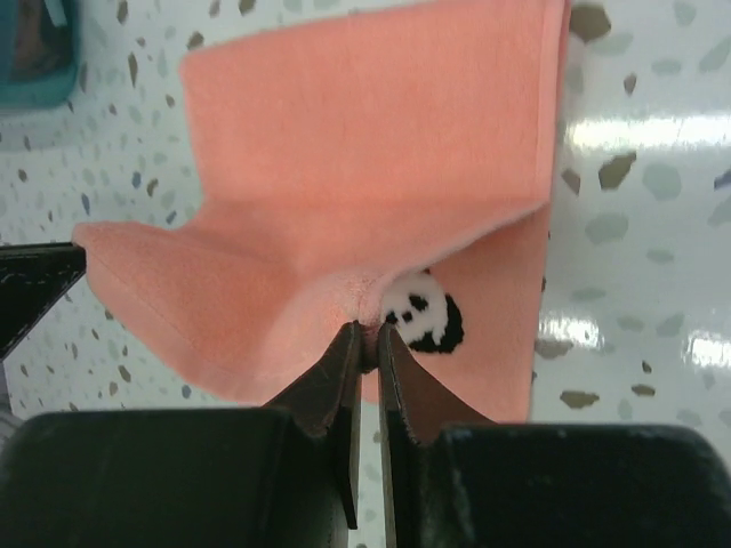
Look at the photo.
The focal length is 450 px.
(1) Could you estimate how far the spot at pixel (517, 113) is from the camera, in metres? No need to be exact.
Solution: 0.22 metres
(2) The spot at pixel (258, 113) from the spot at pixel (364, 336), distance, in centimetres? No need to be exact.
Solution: 22 centimetres
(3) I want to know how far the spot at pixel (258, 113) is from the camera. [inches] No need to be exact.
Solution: 12 inches
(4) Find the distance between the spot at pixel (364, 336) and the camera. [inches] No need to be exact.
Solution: 6 inches
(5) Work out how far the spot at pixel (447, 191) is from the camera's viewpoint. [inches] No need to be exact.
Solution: 10 inches
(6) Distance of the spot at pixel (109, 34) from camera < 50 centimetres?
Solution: Yes
